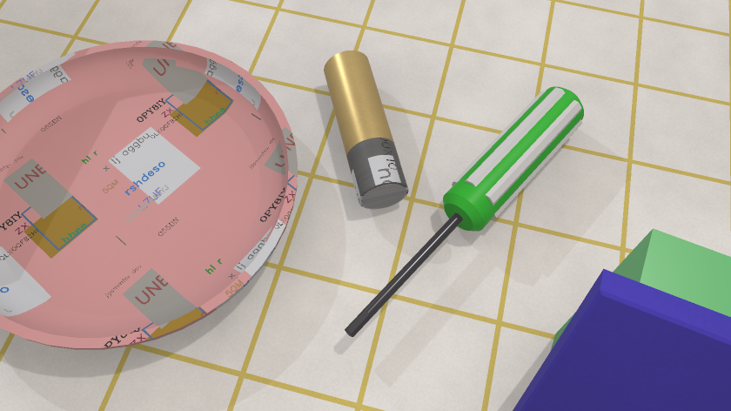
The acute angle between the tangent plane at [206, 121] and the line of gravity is 90 degrees.
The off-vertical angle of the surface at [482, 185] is 84 degrees.
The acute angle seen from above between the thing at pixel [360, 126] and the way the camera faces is 16 degrees.
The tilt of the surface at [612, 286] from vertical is 73 degrees.
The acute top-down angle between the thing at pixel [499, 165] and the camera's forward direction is 39 degrees.
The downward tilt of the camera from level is 61 degrees.
